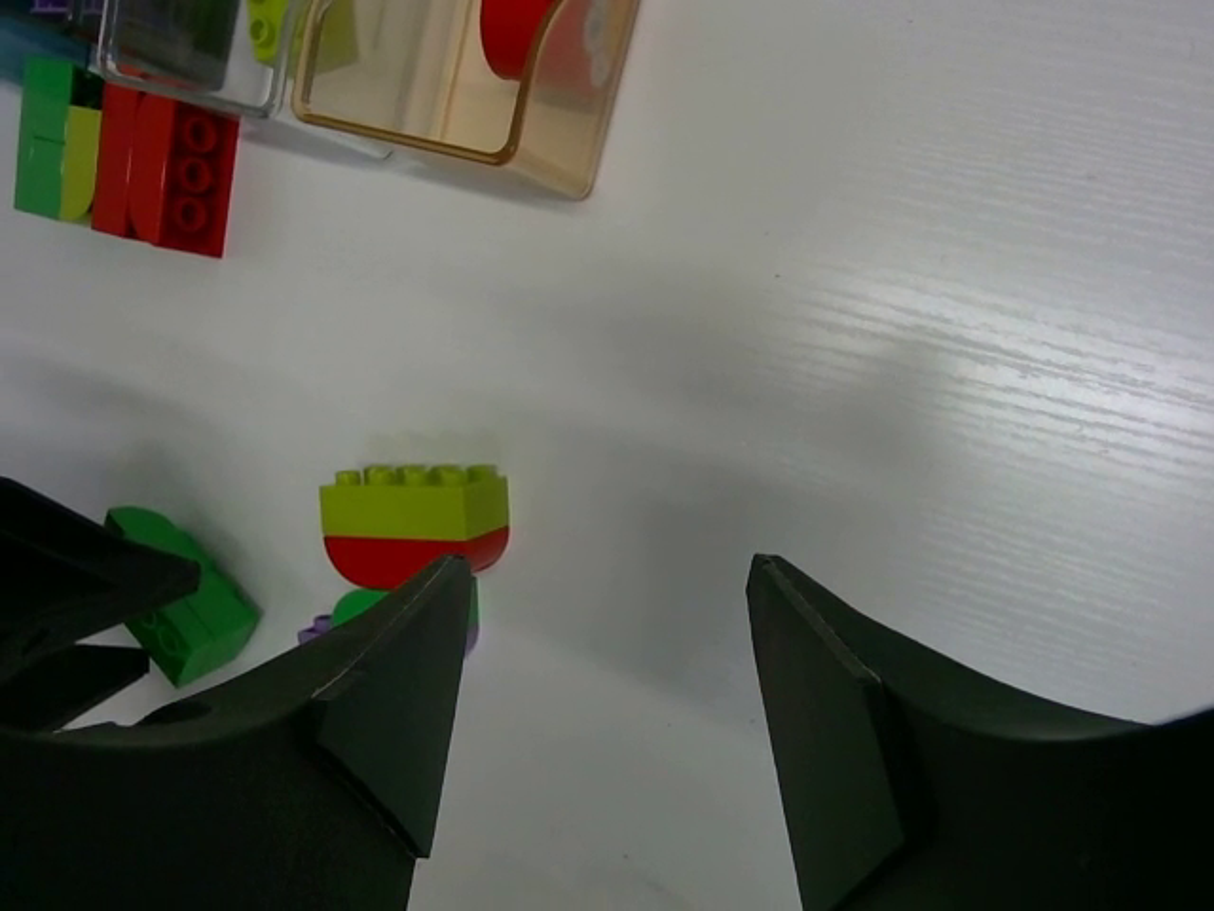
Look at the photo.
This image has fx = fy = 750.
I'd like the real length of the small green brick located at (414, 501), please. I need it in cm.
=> 6.9 centimeters
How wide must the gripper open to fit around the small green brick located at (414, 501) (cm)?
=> 2.6 centimeters
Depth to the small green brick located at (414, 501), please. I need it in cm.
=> 26.5 centimeters
